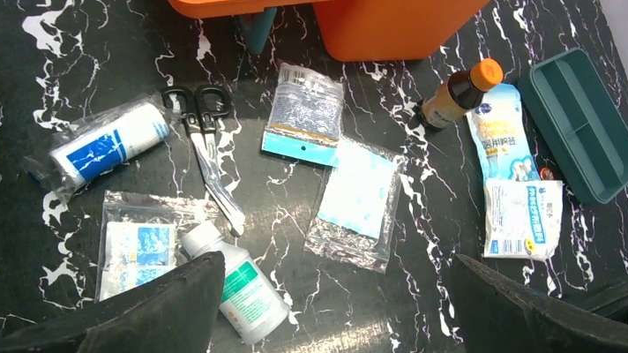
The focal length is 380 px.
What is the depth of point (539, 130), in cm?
54.2
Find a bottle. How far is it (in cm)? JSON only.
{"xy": [253, 306], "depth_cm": 29.0}
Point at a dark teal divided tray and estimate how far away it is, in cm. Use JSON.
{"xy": [588, 138], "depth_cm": 56.0}
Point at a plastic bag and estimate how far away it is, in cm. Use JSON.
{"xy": [349, 233], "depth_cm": 38.3}
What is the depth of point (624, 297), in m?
0.539
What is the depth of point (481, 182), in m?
0.474
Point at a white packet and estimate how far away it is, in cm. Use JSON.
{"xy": [523, 203], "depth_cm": 45.0}
